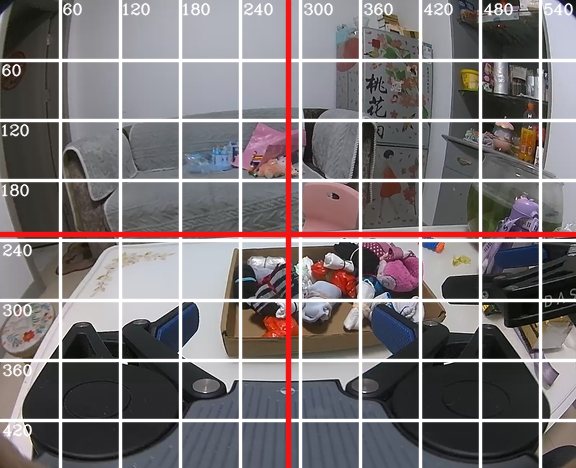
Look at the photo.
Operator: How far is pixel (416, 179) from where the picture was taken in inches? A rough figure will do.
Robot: It's 61 in away.
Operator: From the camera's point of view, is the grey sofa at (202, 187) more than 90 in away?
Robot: No.
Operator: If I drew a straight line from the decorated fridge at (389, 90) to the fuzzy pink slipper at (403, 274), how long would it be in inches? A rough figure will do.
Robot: It's about 51 in.
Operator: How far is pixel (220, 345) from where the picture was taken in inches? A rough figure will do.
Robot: 14 in or so.
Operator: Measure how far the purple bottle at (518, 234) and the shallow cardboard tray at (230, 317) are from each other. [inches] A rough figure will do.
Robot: Somewhere around 21 in.
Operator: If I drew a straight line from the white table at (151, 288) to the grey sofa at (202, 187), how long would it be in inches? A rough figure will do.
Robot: Looks like 35 in.
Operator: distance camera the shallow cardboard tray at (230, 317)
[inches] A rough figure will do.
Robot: 15 in.
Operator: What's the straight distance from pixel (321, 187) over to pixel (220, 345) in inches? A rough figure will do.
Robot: About 33 in, straight-line.
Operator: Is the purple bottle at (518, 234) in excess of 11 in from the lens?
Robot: Yes.
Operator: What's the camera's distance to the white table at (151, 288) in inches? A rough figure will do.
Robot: Roughly 19 in.
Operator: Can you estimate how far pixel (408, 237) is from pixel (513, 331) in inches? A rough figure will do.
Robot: That's roughly 15 in.
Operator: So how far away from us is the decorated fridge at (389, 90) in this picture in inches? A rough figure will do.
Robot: 49 in, roughly.
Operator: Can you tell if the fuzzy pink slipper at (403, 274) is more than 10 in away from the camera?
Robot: Yes.
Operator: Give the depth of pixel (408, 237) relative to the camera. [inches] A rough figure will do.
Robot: Roughly 26 in from the viewpoint.
